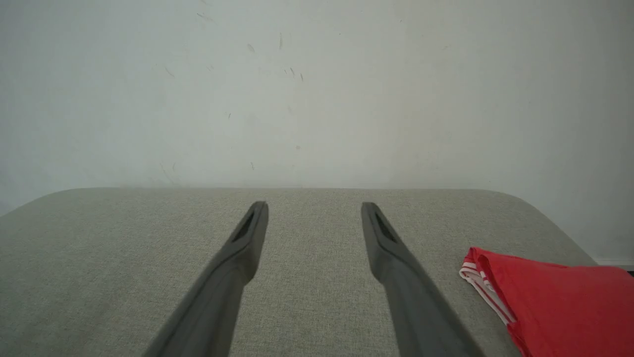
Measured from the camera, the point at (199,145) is 25 in away.
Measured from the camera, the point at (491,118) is 19 in away.
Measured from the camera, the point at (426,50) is 17 in away.
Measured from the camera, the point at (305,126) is 22 in away.
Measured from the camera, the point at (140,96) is 23 in away.
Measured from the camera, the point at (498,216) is 15 in away.
